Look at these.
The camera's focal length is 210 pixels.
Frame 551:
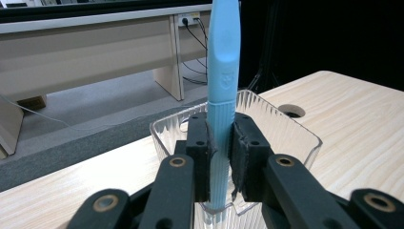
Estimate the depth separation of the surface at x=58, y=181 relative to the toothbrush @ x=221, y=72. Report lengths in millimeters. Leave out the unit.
179
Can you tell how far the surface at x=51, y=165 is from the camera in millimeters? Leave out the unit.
1192
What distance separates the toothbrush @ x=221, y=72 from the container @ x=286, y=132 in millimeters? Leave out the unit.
123
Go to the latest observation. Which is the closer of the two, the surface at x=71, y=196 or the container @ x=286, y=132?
container @ x=286, y=132
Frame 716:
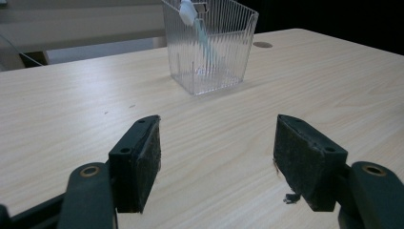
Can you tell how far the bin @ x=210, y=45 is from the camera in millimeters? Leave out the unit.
264
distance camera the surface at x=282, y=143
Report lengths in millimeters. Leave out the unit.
97
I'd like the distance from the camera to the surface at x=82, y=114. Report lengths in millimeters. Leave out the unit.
252
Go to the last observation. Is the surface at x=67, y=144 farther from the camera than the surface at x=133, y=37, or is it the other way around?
surface at x=133, y=37
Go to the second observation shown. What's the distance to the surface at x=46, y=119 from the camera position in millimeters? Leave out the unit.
242
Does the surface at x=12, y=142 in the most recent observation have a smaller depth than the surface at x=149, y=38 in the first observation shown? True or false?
true
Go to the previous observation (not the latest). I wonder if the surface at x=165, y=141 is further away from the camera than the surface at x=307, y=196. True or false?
true
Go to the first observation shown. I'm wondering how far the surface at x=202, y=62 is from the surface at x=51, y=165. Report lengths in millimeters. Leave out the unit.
1327
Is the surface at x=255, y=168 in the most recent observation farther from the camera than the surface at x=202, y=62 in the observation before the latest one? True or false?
false
